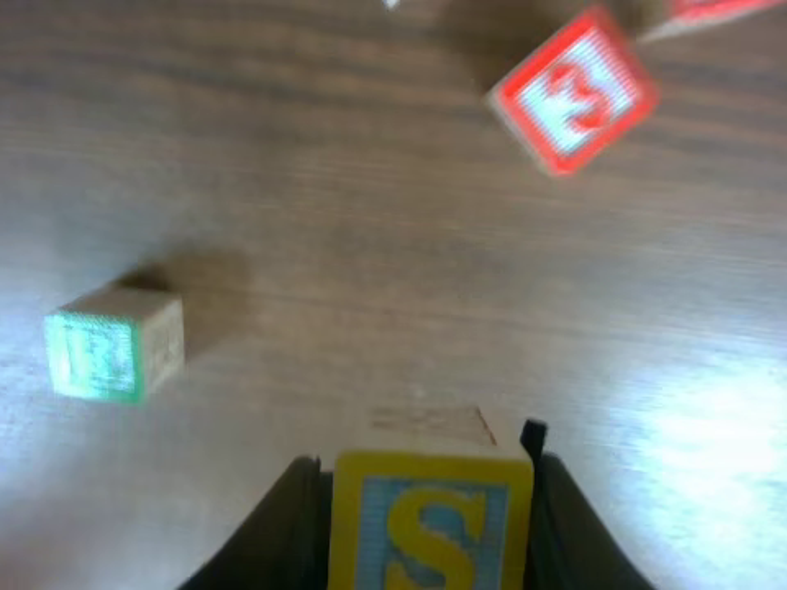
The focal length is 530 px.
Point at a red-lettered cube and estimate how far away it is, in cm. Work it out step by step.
Pixel: (573, 97)
Edges: (541, 47), (613, 141)
Span in the image = sqrt((613 - 541)**2 + (141 - 47)**2) = 118 px
True span ~ 3.1 cm
Distance = focal length * true span / span in the image = 530 * 3.1 / 118 = 13.9 cm
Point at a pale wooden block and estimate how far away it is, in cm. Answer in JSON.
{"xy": [113, 333], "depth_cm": 17.3}
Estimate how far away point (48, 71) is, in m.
0.178
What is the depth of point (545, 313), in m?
0.190
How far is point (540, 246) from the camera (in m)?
0.182
